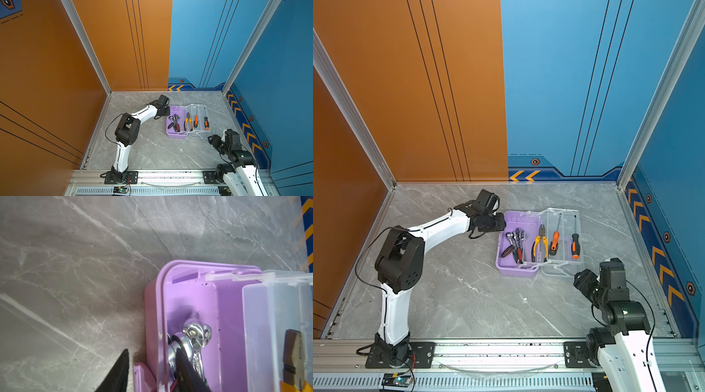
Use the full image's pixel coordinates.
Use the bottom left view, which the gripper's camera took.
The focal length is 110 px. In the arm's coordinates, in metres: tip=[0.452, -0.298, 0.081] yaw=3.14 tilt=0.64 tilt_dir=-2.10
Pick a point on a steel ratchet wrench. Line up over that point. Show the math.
Steel ratchet wrench: pixel (196, 335)
Going straight down, the gripper lands at: (151, 355)
Error right in the image ~ 0.079 m
Error up in the image ~ -0.001 m
Image right, in the arm's axes = (cos(yaw), sin(yaw)) = (cos(3.14), sin(3.14)) = (-1.000, 0.002)
Image up, in the arm's axes = (-sin(yaw), cos(yaw)) = (-0.002, -1.000)
Move = error right * image right + error up * image up = 0.079 * (-1.000, 0.002) + (-0.001) * (-0.002, -1.000) = (-0.079, 0.001) m
New position = tip + move = (0.452, -0.298) + (-0.079, 0.001) = (0.373, -0.297) m
Length of the move = sqrt((-0.079)**2 + 0.001**2) = 0.079 m
Lined up before moving (within 0.02 m)? 0.079 >= 0.02, so no
